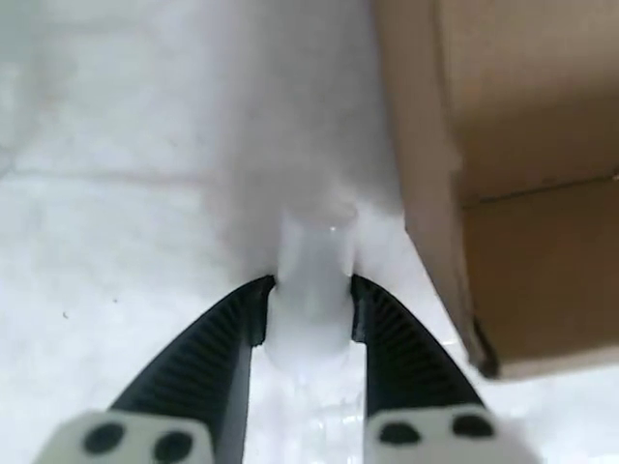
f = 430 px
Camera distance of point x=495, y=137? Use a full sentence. From the viewpoint of this photo, point x=495, y=137 is 0.122 meters away.
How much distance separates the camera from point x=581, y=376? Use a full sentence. The distance between the camera and point x=581, y=376 comes out to 0.156 meters.
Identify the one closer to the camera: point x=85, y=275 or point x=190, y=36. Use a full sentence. Between point x=85, y=275 and point x=190, y=36, the lens is nearest to point x=190, y=36.
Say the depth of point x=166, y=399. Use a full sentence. From where the picture was taken, point x=166, y=399 is about 0.086 meters away.
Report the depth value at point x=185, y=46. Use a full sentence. The distance between the lens and point x=185, y=46 is 0.101 meters.
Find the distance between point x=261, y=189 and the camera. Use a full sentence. Point x=261, y=189 is at a depth of 0.119 meters.
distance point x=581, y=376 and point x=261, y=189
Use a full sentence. The Euclidean distance from point x=581, y=376 to point x=261, y=189 measures 0.132 meters.
